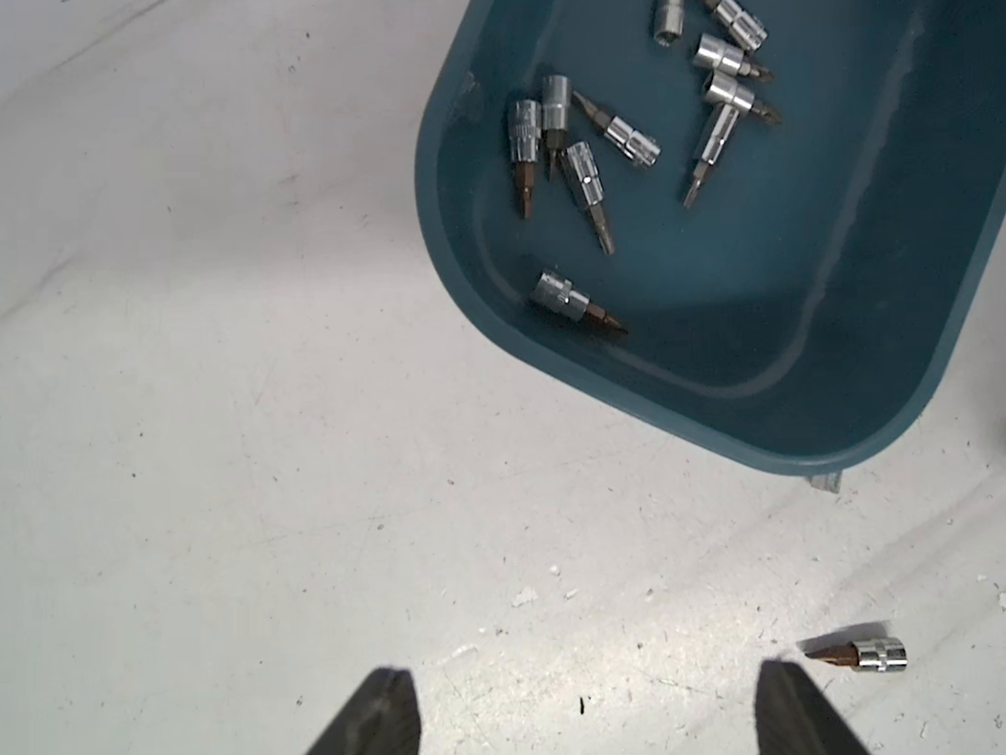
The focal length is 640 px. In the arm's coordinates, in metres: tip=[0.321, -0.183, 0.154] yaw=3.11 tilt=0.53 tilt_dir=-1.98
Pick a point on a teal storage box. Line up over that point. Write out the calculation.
Teal storage box: pixel (787, 297)
Spot straight below the gripper: (476, 480)
Gap right in the picture ≈ 0.120 m
Gap up in the picture ≈ 0.063 m
Picture right, in the arm's axes = (cos(yaw), sin(yaw)) = (cos(3.11), sin(3.11)) = (-1.000, 0.032)
Picture up, in the arm's axes = (-sin(yaw), cos(yaw)) = (-0.032, -1.000)
Move = gap right × picture right + gap up × picture up = 0.120 × (-1.000, 0.032) + 0.063 × (-0.032, -1.000) = (-0.122, -0.059) m
Target = tip + move = (0.321, -0.183) + (-0.122, -0.059) = (0.199, -0.242) m
Distance to move = √((-0.122)² + (-0.059)²) = 0.136 m
Lined up already (within 0.02 m)? 0.136 ≥ 0.02, so no
